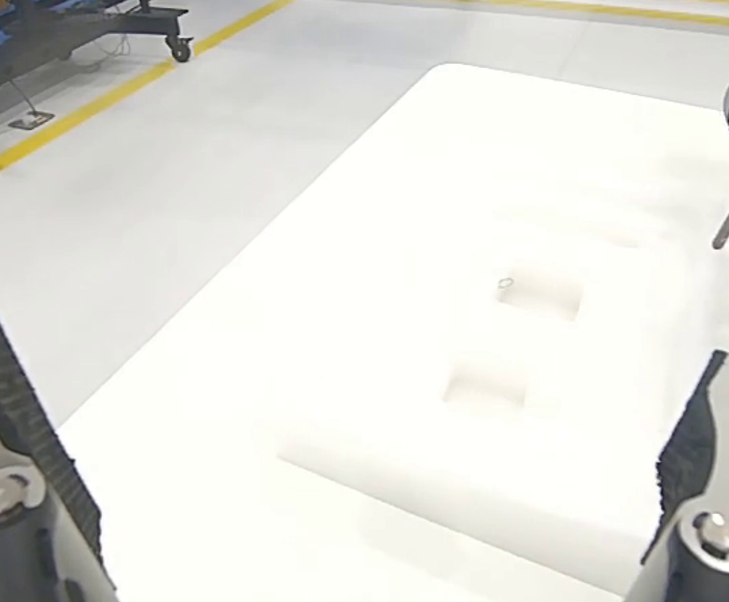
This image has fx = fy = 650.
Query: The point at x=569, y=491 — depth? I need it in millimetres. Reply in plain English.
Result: 280 mm, roughly.
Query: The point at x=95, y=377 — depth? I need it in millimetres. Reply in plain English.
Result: 1222 mm, roughly.
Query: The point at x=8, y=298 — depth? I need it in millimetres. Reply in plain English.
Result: 1431 mm, roughly.
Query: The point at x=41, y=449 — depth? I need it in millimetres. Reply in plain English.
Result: 93 mm, roughly.
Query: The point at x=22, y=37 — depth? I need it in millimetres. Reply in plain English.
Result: 2306 mm, roughly.
